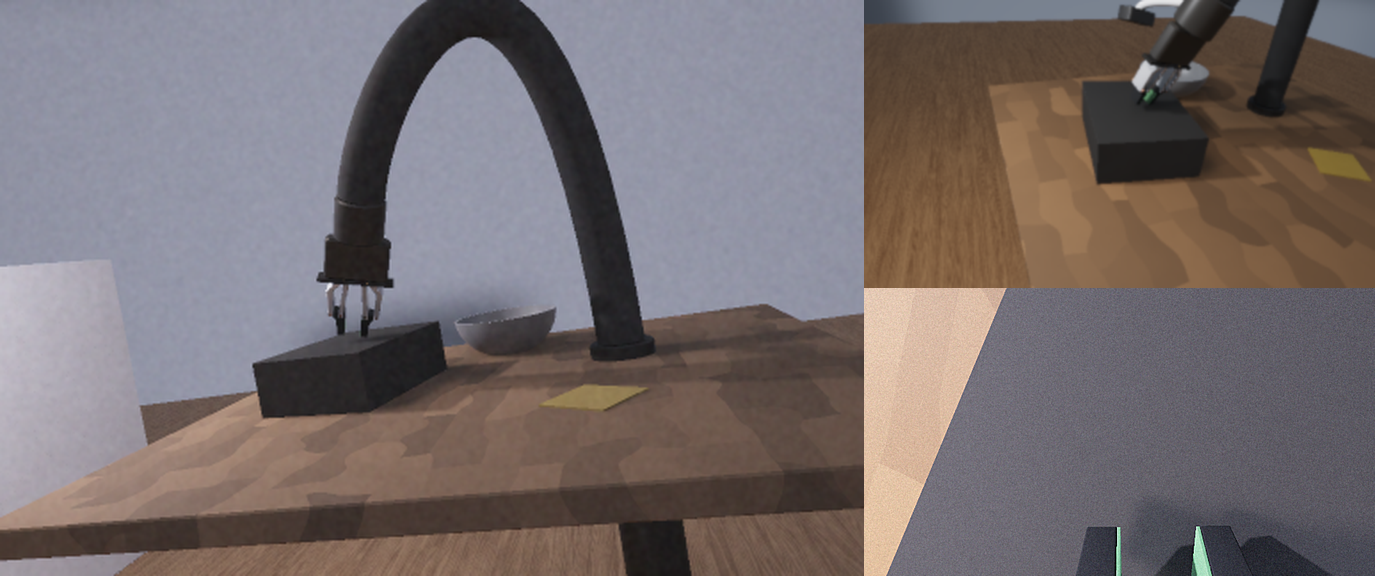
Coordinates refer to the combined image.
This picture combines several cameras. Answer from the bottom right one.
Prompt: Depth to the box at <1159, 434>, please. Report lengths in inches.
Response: 5.2 inches.

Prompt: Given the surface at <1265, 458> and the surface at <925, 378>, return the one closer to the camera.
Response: The surface at <1265, 458>.

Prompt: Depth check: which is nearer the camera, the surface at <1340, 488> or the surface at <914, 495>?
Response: The surface at <1340, 488>.

